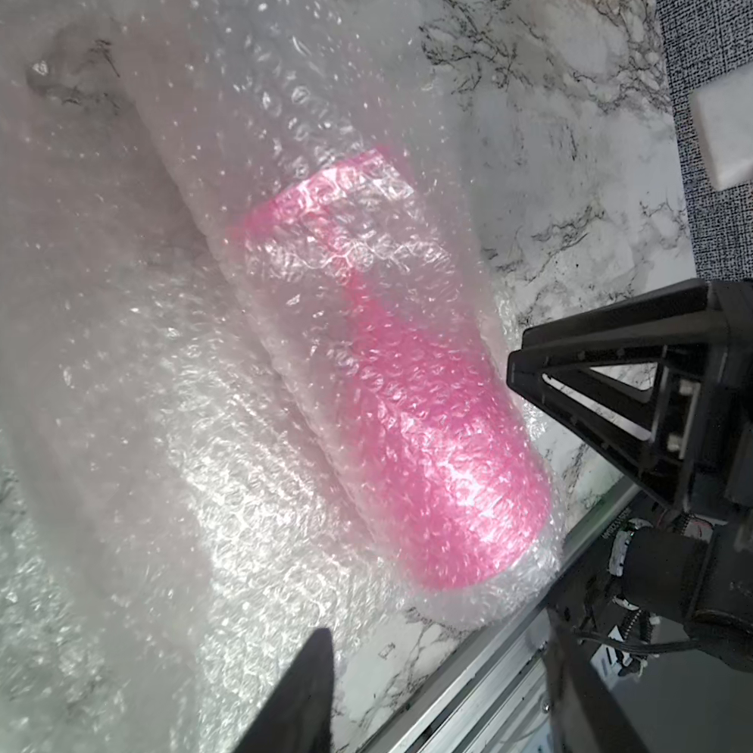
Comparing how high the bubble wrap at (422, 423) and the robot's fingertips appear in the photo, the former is higher.
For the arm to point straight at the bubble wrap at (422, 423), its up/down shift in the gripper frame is 2.0 cm down.
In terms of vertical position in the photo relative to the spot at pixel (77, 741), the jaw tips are further up.
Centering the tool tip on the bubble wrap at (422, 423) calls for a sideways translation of 0.3 cm to the left.
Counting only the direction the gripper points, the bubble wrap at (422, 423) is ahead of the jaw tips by 10.4 cm.
